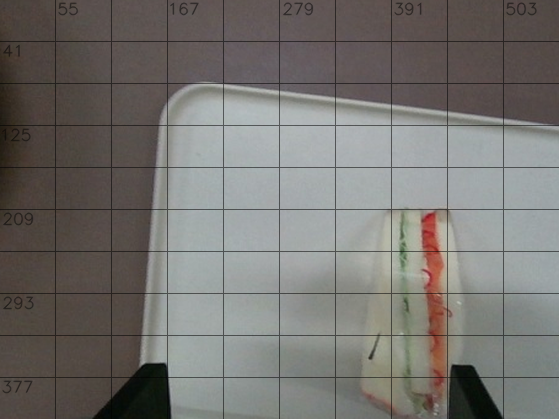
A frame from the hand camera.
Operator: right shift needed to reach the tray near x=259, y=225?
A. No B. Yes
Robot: A. No
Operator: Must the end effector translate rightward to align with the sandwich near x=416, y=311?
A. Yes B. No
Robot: A. Yes
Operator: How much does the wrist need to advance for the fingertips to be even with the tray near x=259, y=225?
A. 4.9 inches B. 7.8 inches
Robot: B. 7.8 inches
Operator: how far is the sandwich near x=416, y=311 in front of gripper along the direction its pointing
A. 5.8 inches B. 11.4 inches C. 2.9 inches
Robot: A. 5.8 inches
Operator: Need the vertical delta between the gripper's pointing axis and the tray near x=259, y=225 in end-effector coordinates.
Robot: up by 0.6 inches
